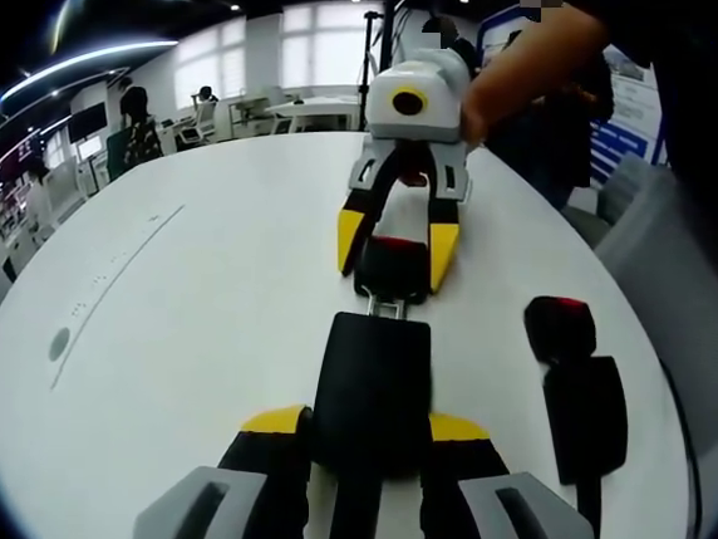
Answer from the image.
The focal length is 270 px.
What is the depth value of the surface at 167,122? Roughly 2594 mm.
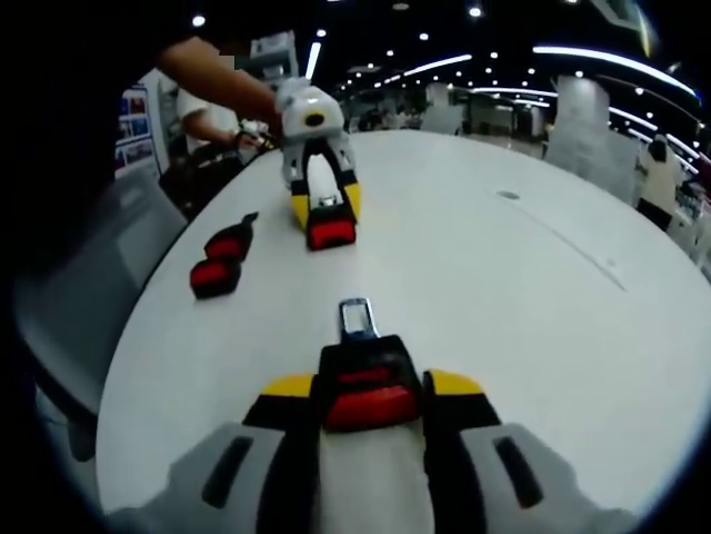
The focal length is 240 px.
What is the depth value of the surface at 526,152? Roughly 3669 mm.
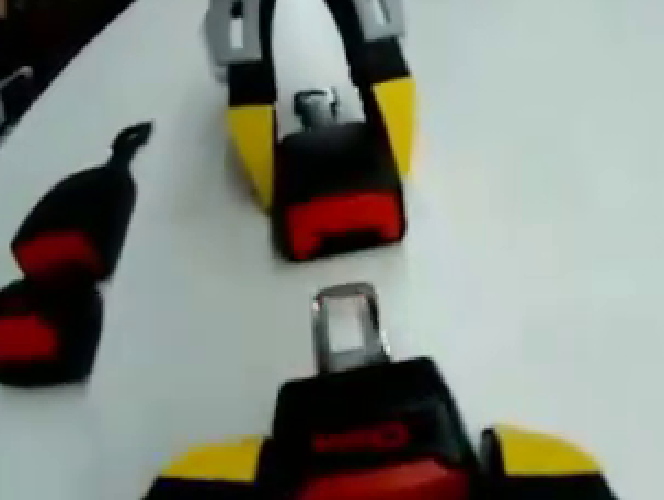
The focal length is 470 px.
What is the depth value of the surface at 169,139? Roughly 286 mm.
